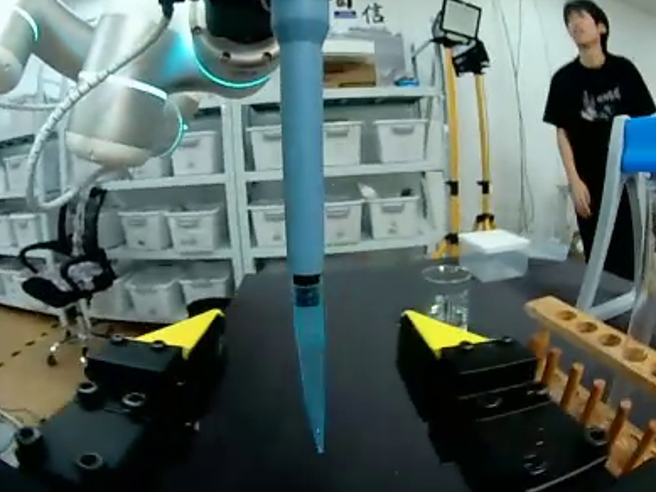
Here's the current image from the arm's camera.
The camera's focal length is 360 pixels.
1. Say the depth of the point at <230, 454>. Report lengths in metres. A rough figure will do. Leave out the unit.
0.25
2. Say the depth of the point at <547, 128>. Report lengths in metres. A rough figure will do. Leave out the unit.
2.33
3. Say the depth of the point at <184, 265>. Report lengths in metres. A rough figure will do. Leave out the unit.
2.20
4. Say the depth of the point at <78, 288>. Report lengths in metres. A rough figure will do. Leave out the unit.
1.38
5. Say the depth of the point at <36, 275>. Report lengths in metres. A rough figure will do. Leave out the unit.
1.49
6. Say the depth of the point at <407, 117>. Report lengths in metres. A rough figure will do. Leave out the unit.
2.21
